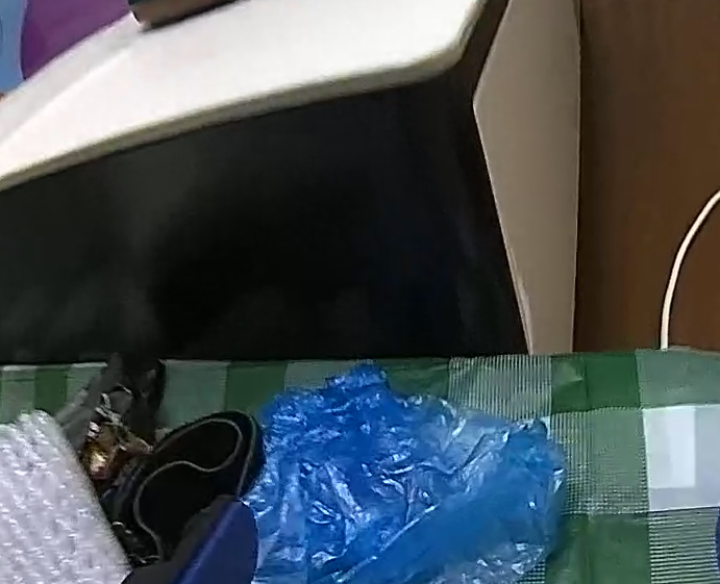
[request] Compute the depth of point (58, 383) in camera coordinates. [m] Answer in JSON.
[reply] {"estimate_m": 0.271}
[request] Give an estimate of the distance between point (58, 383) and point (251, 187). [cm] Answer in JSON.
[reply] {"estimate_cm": 15.9}
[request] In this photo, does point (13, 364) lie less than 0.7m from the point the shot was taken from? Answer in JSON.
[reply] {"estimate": true}
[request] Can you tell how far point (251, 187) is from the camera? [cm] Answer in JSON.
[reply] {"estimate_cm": 17.7}
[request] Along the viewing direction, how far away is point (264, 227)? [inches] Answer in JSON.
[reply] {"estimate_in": 7.3}
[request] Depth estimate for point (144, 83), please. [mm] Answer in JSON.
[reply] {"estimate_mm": 215}
